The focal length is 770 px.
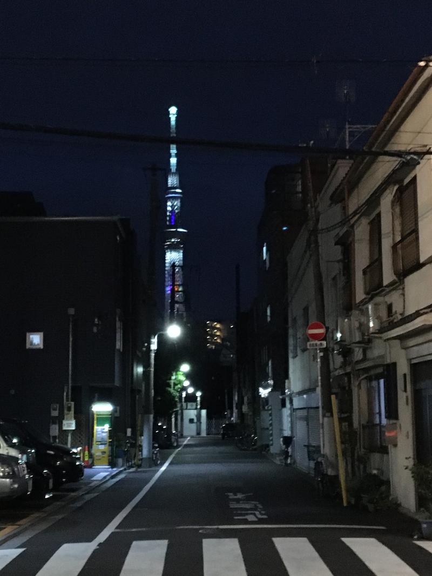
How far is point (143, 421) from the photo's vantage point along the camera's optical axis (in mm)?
33344

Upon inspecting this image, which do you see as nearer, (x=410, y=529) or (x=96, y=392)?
(x=410, y=529)

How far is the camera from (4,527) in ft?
47.0

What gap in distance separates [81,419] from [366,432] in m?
14.8

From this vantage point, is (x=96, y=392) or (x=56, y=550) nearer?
(x=56, y=550)

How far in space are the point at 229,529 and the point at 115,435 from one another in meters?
19.7

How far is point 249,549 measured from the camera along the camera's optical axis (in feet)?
36.0

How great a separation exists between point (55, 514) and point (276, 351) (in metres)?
27.9

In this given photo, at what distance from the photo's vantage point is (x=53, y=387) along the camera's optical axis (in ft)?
106

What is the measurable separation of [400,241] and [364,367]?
430cm

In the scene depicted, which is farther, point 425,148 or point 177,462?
point 177,462

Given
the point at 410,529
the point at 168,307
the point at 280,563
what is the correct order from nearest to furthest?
the point at 280,563
the point at 410,529
the point at 168,307

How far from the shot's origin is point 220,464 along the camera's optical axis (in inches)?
1310

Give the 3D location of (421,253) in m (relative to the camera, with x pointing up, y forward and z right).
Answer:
(0.63, 14.26, 3.80)

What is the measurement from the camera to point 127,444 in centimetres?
3194

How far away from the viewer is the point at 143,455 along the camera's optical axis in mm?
32125

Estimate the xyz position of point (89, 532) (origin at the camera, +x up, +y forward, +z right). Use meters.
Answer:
(-4.27, 13.51, -2.22)

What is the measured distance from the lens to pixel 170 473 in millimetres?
28219

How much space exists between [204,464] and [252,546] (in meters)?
22.6

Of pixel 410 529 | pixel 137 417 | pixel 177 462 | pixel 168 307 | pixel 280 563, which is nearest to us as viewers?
pixel 280 563

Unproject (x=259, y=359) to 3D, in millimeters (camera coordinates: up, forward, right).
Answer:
(-5103, 55219, 3112)

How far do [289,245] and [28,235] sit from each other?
1693cm

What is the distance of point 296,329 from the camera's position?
110ft
